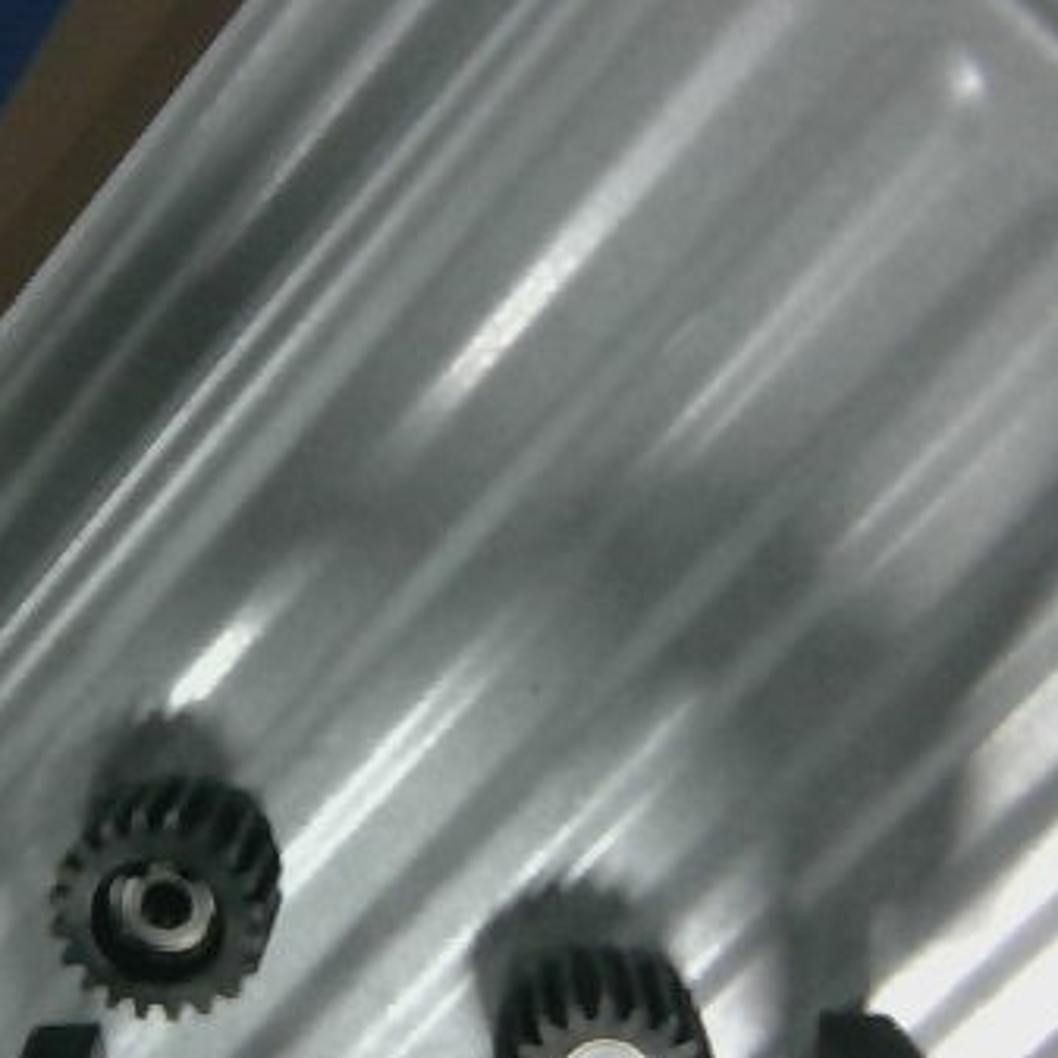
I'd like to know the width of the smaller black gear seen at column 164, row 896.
22 mm
